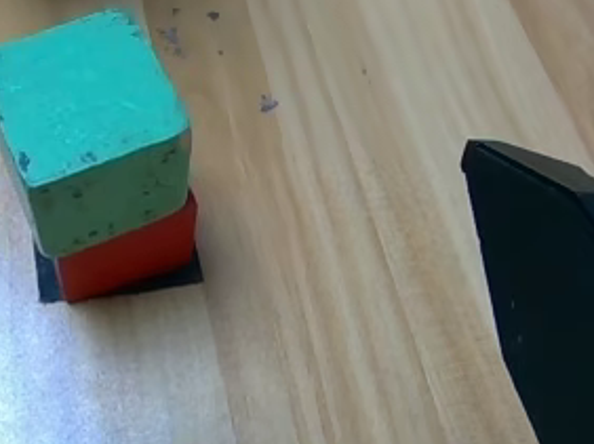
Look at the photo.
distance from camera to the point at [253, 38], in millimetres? 300
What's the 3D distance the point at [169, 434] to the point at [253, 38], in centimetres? 14.4
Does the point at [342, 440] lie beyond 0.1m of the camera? yes
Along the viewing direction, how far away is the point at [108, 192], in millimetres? 193
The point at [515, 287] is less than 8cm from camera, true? no
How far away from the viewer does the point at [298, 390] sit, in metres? 0.242
